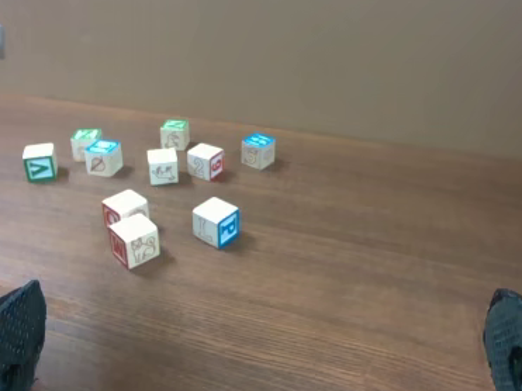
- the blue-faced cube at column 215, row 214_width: 4.5 cm
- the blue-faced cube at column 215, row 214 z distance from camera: 39.9 cm
